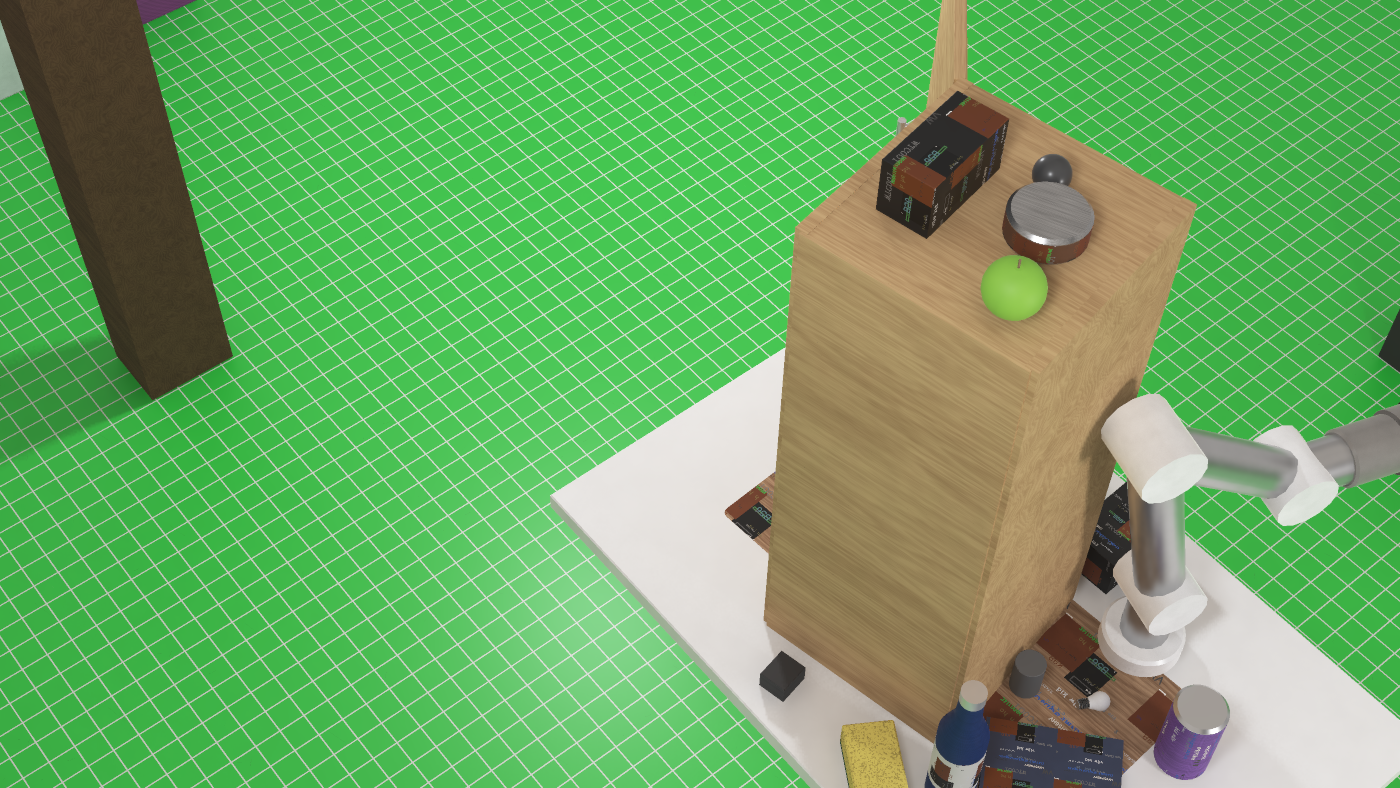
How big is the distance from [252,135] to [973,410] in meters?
2.44

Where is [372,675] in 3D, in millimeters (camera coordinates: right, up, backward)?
(-537, -461, -3160)

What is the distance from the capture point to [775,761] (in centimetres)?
307.6

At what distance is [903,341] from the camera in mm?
1875

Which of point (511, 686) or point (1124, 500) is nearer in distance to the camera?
point (1124, 500)

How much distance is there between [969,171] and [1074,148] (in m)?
0.15

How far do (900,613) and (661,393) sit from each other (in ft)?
4.55

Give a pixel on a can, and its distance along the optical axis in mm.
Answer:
[1191,732], 2233 mm

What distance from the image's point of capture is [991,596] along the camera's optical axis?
2099mm

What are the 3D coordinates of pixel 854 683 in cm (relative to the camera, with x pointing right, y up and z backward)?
(19.1, -35.8, -238.7)

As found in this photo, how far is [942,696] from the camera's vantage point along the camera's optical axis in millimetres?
2260

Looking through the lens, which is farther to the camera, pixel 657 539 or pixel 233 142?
pixel 233 142

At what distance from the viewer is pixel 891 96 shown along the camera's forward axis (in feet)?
13.25

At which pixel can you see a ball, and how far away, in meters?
[1052, 170], 1.887 meters

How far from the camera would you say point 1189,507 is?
3397 mm

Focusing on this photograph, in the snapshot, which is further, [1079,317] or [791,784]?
[791,784]

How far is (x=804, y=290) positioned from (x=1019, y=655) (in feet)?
2.20

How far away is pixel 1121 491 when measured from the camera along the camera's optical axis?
2505 millimetres

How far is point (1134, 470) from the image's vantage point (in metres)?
2.04
